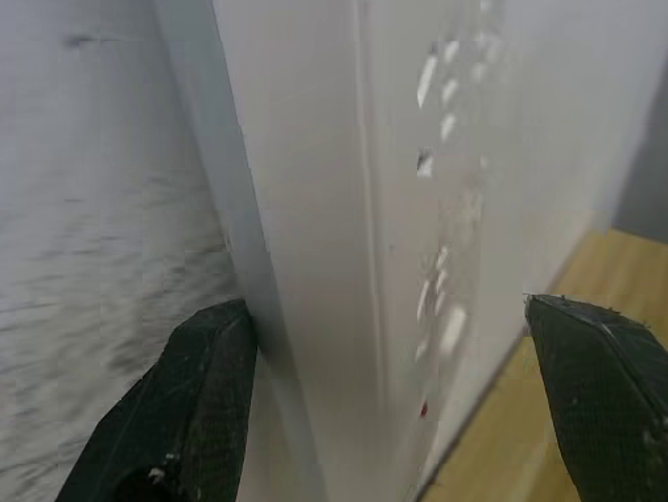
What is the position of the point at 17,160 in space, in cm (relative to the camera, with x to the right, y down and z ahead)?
(-4.1, -1.2, 6.9)

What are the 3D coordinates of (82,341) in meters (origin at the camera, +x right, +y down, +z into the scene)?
(-0.041, 0.015, 0.085)

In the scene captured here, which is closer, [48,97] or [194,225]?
[48,97]

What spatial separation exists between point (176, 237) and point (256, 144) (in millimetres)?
30

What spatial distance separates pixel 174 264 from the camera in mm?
94

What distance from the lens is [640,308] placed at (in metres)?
0.460

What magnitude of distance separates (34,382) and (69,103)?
43 millimetres

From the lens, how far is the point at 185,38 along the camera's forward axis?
0.222 ft

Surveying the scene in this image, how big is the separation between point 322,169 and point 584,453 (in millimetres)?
57

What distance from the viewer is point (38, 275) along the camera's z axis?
76 mm

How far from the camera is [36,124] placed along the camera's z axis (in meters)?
0.070

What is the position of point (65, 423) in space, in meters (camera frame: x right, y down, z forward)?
(-0.045, 0.029, 0.088)

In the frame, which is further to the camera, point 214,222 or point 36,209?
point 214,222

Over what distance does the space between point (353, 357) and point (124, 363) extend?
40 mm

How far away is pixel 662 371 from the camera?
6.5 centimetres

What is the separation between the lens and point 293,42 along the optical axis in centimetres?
6.6

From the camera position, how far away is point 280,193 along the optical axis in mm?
74

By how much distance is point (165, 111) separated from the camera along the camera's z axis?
82 mm

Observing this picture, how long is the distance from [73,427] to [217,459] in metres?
0.035

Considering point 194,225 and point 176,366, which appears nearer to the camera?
point 176,366
